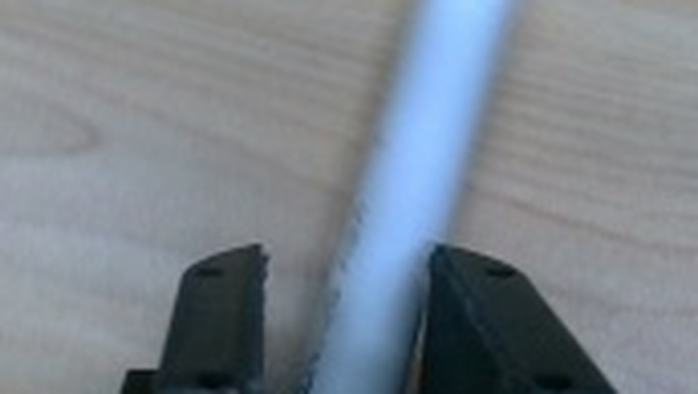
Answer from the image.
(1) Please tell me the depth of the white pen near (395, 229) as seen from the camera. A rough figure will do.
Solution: 4 in
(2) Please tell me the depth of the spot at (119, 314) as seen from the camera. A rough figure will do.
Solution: 4 in
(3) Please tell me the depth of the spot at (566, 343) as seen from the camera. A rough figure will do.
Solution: 3 in
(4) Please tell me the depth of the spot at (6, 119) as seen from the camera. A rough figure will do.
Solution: 5 in
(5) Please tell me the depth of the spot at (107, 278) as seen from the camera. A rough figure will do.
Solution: 4 in
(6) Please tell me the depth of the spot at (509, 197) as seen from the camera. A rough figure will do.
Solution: 5 in
